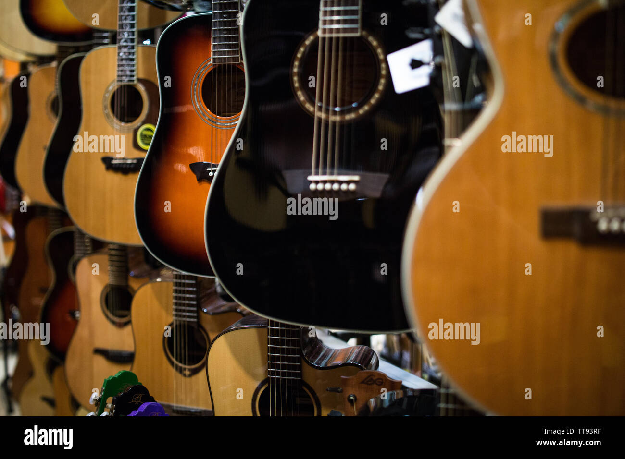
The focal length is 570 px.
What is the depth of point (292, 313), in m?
0.884
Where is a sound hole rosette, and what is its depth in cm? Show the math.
Location: (344, 113)
Opposite edges: (292, 84), (387, 74)
Apparent span = √((387 − 292)² + (84 − 74)²) = 96 px
Real span ≈ 14.6 cm
Distance = focal length × real span / apparent span = 570 × 14.6 / 96 = 86.7 cm
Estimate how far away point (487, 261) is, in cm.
71.7
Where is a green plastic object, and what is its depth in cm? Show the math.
Location: (115, 387)
Opposite edges: (95, 410), (131, 371)
Apparent span = √((131 − 95)² + (410 − 371)²) = 53 px
Real span ≈ 9.4 cm
Distance = focal length × real span / apparent span = 570 × 9.4 / 53 = 101.1 cm
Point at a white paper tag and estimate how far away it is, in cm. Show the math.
Location: (411, 66)
Opposite edges: (395, 91), (430, 39)
Apparent span = √((430 − 395)² + (91 − 39)²) = 63 px
Real span ≈ 9.4 cm
Distance = focal length × real span / apparent span = 570 × 9.4 / 63 = 85.0 cm
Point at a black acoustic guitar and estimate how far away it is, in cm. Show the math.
Location: (66, 120)
Opposite edges: (50, 196), (94, 32)
Apparent span = √((94 − 50)² + (196 − 32)²) = 170 px
Real span ≈ 36.1 cm
Distance = focal length × real span / apparent span = 570 × 36.1 / 170 = 121.0 cm
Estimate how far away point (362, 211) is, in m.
0.864
